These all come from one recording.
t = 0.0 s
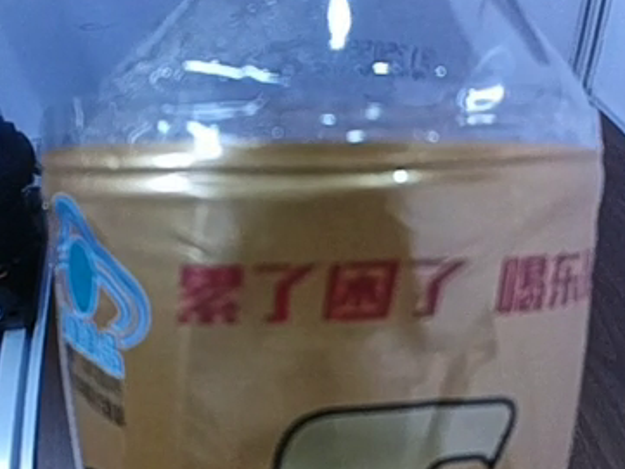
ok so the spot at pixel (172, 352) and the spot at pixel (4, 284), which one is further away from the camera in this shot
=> the spot at pixel (4, 284)
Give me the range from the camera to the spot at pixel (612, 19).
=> 71.2 centimeters
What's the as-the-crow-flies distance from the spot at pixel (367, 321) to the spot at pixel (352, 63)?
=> 2.4 centimeters
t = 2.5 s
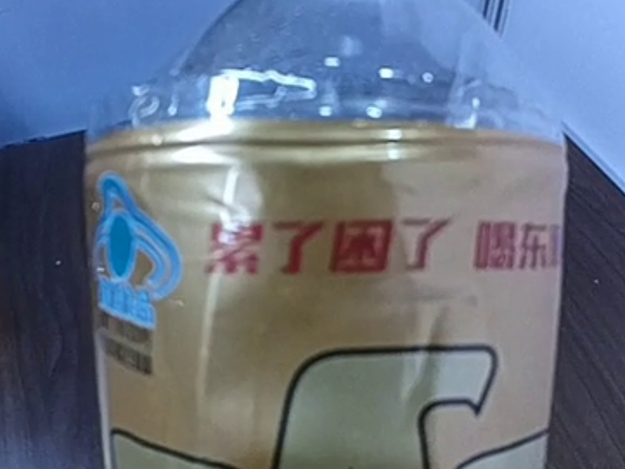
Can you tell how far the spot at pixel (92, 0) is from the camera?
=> 58.9 centimeters
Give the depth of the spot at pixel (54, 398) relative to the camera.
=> 40.3 centimeters
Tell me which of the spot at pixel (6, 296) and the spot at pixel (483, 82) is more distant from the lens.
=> the spot at pixel (6, 296)
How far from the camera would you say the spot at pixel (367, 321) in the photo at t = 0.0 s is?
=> 5.0 centimeters
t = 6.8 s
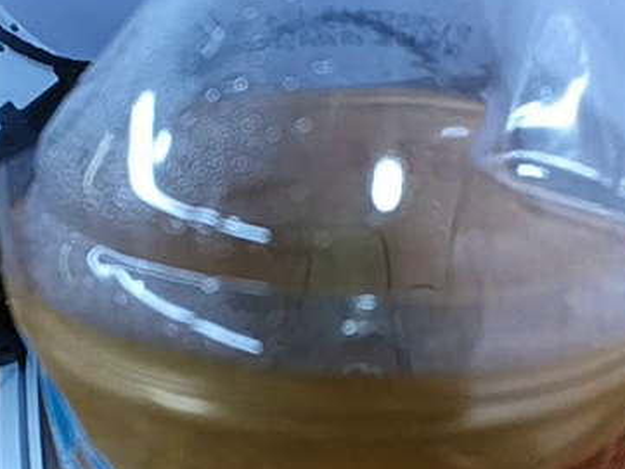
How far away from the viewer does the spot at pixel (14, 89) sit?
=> 28.1 centimeters
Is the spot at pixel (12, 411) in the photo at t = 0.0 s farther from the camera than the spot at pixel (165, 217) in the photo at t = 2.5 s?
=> yep
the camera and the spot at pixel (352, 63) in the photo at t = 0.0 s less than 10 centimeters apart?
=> yep
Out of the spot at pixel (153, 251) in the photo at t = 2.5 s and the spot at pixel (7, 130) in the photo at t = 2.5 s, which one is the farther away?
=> the spot at pixel (7, 130) in the photo at t = 2.5 s
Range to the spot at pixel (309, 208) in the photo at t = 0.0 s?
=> 4.9 centimeters
